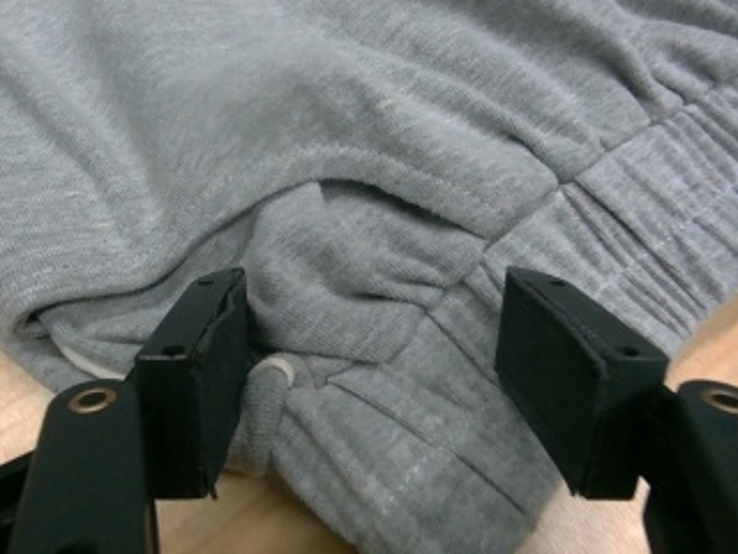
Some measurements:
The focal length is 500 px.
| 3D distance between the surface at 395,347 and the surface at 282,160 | 4.7 centimetres. |
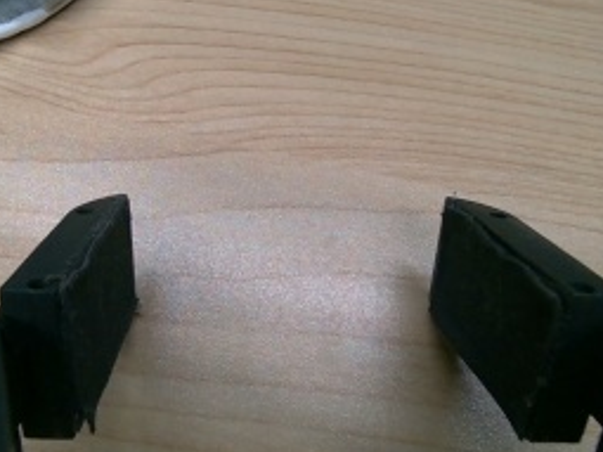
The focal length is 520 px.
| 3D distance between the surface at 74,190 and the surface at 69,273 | 5.5 centimetres. |
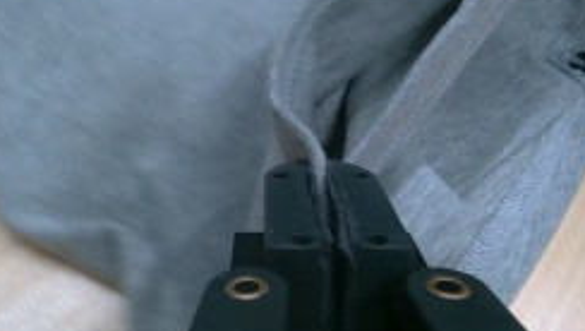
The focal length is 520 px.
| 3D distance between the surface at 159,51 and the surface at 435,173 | 9.6 centimetres. |
